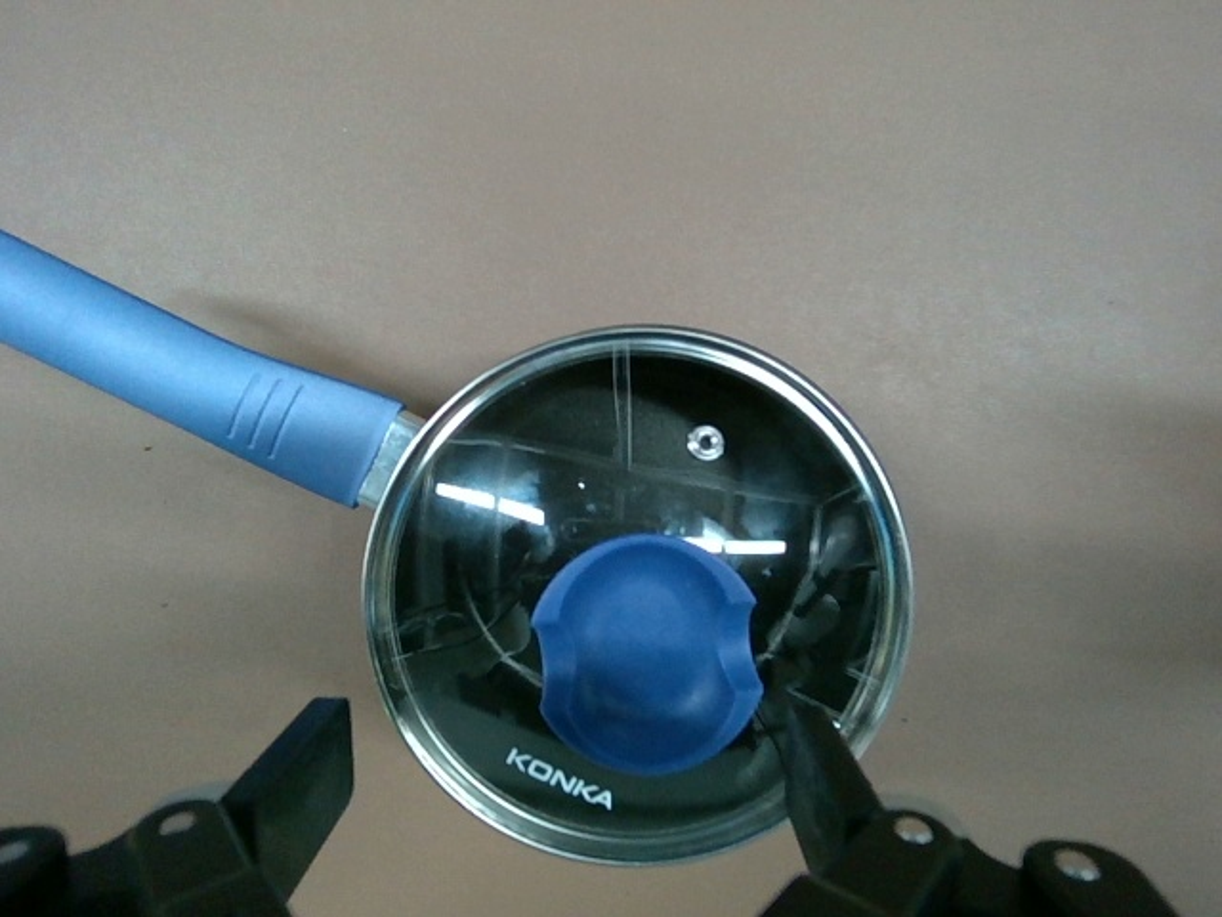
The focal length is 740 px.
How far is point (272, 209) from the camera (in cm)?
30.1
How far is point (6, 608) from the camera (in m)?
0.31
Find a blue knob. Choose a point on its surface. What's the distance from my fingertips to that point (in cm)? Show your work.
Where the fingertips would meet: at (570, 746), depth: about 16.4 cm
Blue knob: at (640, 650), depth: about 17.8 cm
Forward = object depth - fingertip depth = 17.8 - 16.4 = 1.4 cm
Right of the fingertips: about 1.6 cm
Down from the fingertips: about -1.8 cm
Distance = sqrt(forward^2 + right^2 + down^2) = sqrt(1.4^2 + 1.6^2 + (-1.8)^2) = 2.8 cm
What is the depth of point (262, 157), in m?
0.30
